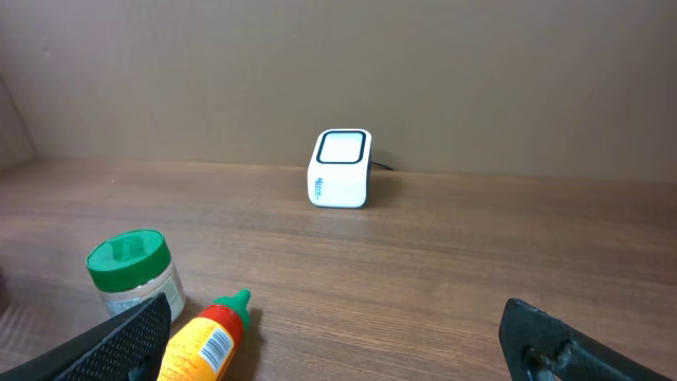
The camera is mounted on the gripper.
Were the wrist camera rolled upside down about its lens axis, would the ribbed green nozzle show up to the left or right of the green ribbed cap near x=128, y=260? left
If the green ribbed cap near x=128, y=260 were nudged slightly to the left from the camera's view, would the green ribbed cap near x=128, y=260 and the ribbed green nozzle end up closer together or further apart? further apart
